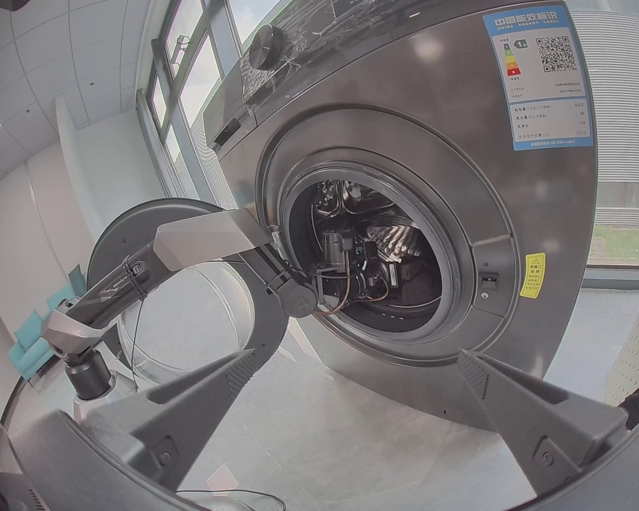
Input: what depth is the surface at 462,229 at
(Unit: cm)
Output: 19.1 centimeters
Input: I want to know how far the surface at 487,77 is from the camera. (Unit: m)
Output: 0.100 meters
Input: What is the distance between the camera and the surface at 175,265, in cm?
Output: 27.2 centimeters
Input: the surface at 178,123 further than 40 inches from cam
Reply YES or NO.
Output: YES
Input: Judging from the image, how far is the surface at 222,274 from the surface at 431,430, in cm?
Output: 61.2 centimeters
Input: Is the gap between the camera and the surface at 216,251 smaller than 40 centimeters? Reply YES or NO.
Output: YES
